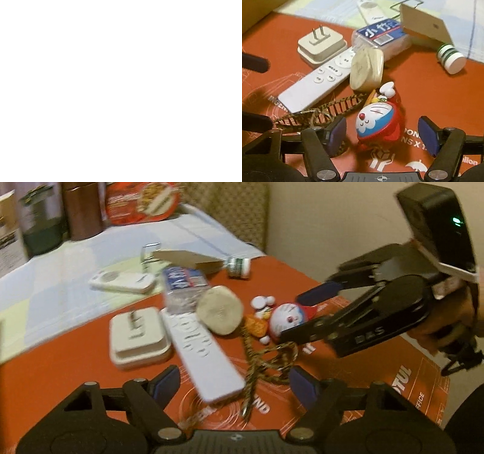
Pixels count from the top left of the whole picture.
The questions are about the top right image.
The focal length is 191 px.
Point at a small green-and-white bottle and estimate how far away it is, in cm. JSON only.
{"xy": [450, 56], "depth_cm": 24.2}
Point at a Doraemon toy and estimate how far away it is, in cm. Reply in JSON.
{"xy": [377, 119], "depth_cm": 15.6}
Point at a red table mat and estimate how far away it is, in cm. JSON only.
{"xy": [459, 101], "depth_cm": 22.4}
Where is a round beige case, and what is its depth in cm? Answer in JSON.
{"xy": [367, 68], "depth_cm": 20.8}
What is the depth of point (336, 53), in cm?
26.6
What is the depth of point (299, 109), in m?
0.19
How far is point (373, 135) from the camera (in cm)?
15.3
